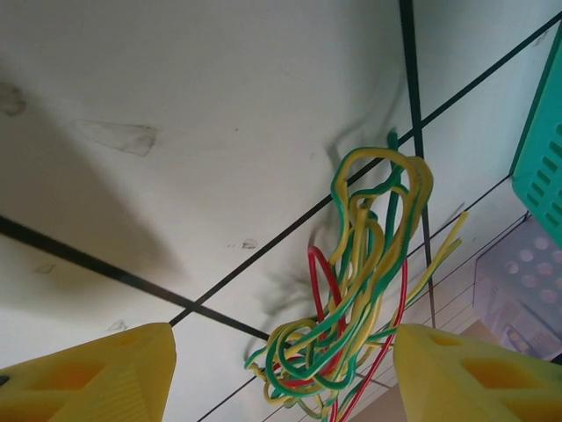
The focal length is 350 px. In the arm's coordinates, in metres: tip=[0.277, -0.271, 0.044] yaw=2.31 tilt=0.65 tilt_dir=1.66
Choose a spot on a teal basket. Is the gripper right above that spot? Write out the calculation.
Teal basket: at (537, 163)
Going straight down, the gripper lands at: (230, 253)
Error right in the image ≈ 0.152 m
Error up in the image ≈ -0.014 m, after correcting for the viewing angle (in raw pixels, the point is above the landing spot)
Image right, in the arm's axes = (cos(yaw), sin(yaw)) = (cos(2.31), sin(2.31)) = (-0.674, 0.739)
Image up, in the arm's axes = (-sin(yaw), cos(yaw)) = (-0.739, -0.674)
Move = error right × image right + error up × image up = 0.152 × (-0.674, 0.739) + (-0.014) × (-0.739, -0.674) = (-0.092, 0.122) m
New position = tip + move = (0.277, -0.271) + (-0.092, 0.122) = (0.185, -0.149) m
Distance to move = √((-0.092)² + 0.122²) = 0.153 m
Lined up (within 0.02 m)? 0.153 ≥ 0.02, so no
